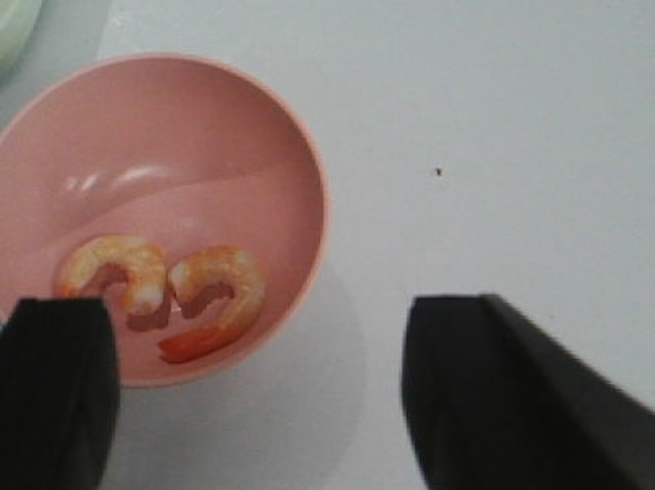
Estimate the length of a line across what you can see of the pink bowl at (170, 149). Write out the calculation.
Actual span ≈ 13.2 cm
Opposite edges: (2, 133), (304, 292)
Apparent span = √((304 - 2)² + (292 - 133)²) = 341 px
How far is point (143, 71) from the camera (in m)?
0.330
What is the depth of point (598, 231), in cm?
35.6
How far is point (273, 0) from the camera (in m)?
0.414
